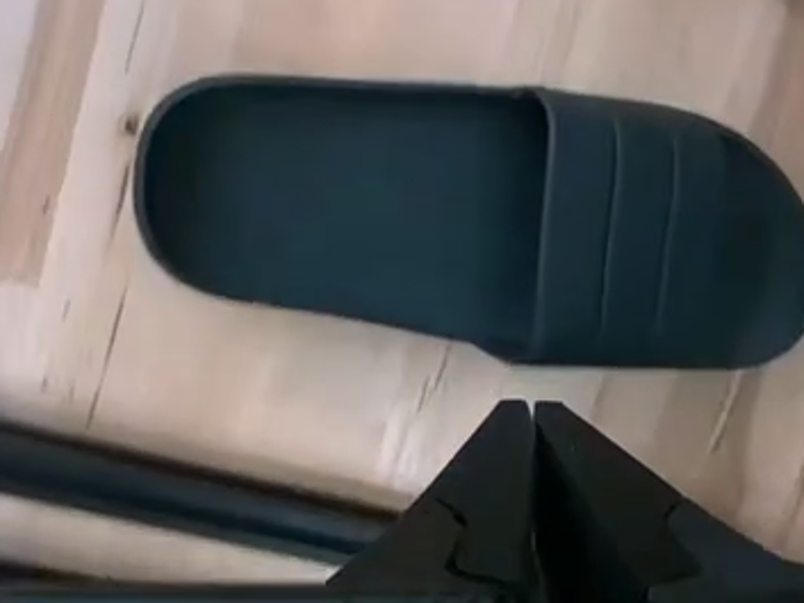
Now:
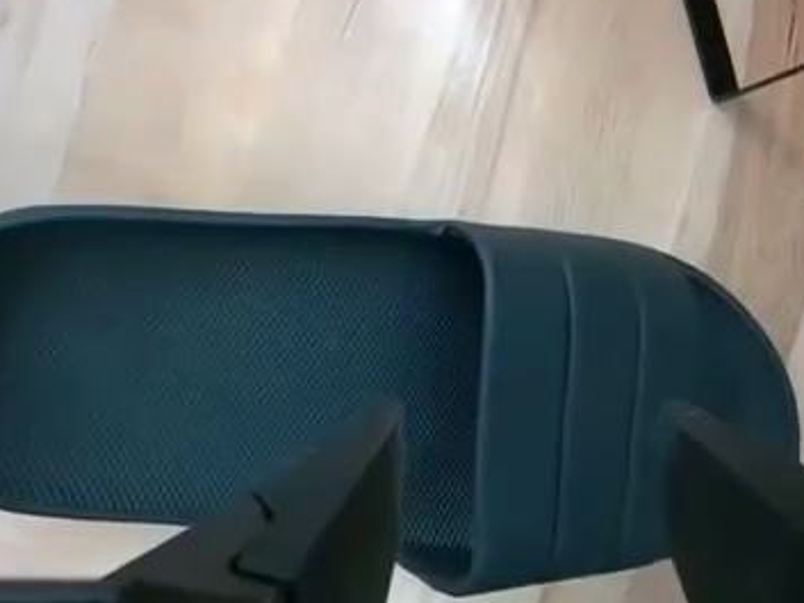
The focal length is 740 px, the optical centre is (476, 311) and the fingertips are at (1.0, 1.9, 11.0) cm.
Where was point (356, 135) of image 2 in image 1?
[457, 15]
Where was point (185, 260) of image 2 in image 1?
[330, 117]
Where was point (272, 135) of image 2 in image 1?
[391, 16]
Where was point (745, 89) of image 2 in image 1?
out of view
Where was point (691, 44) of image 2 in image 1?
out of view
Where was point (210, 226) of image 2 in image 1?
[348, 91]
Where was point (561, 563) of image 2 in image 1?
[601, 351]
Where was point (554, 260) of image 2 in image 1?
[608, 116]
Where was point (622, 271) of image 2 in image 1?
[664, 127]
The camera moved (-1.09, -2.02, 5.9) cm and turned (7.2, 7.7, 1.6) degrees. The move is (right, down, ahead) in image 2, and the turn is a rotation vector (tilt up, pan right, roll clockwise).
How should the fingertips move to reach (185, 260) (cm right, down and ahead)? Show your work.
In image 1: (330, 117)
Lens distortion: small
Without the rotation = (330, 117) rotated by (-7.2, -7.7, -1.6) degrees = (224, 214)
Parallax in y = 214 - 260 = -46 px
Pixels from centre = 214 - 311 = -97 px
Depth = (focal length * move down - pixels from centre * move ahead) / parallax = (740 * (-2.02) - (-97) * 5.9) / (-46) = (-1494.8 - (-572.3)) / (-46) = -922.5 / (-46) = 20.1 cm
Right of the camera = (x - centre x) * depth / focal length = (185 - 476) * 20.1 / 740 = -7.9 cm
Down from the camera = (y - centre y) * depth / focal length = (260 - 311) * 20.1 / 740 = -1.4 cm
From the fingertips = (right, down, depth) - fingertips = (-7.9, -1.4, 20.1) - (1.0, 1.9, 11.0) = (-8.9, -3.3, 9.1) cm
Would the fingertips close on that exact spot? no
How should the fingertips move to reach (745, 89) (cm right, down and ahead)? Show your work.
In image 1: out of view, so can't triangulate
Depth: about 23.8 cm
Right of the camera = (x - centre x) * depth / focal length = (745 - 476) * 23.8 / 740 = 8.7 cm
Down from the camera = (y - centre y) * depth / focal length = (89 - 311) * 23.8 / 740 = -7.1 cm
From the fingertips = (right, down, depth) - fingertips = (8.7, -7.1, 23.8) - (1.0, 1.9, 11.0) = (7.7, -9.0, 12.8) cm
Would the fingertips close on that exact spot? no
